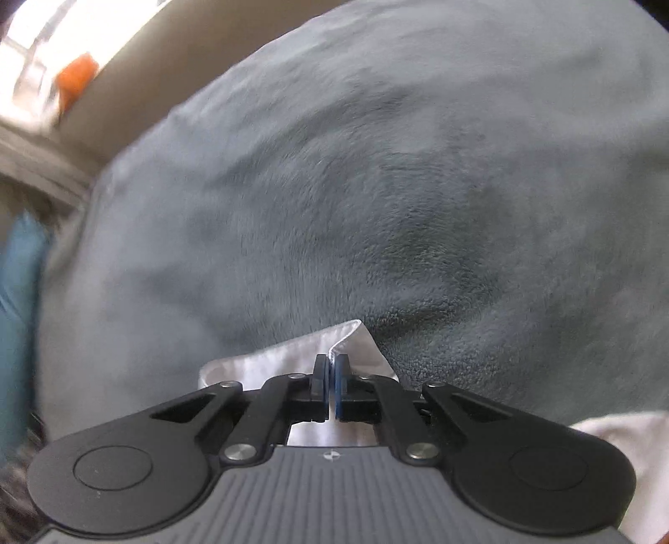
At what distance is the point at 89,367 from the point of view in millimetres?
322

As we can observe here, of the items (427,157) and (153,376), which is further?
(153,376)

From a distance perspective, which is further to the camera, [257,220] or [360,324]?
[257,220]

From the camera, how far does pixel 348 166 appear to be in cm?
21.4

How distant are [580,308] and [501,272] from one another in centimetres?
5.1

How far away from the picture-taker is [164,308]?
26.5 cm

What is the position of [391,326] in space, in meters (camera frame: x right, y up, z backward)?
(0.033, -0.021, -0.172)

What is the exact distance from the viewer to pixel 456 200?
0.173 meters

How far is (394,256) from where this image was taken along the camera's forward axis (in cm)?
18.2

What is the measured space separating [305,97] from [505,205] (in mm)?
211

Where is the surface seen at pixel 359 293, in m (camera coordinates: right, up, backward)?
(0.017, -0.003, -0.185)

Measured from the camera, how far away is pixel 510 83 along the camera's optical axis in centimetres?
17.3

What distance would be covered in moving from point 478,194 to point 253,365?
0.589 ft

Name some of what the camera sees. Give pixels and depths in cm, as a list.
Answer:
- collar [301, 352]: 18.4 cm
- grey bed [376, 188]: 19.9 cm

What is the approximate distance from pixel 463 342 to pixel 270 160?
211 millimetres

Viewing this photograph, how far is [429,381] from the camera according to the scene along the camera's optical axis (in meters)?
0.155

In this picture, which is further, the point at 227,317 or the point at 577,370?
the point at 227,317

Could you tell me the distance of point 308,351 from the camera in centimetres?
18.1
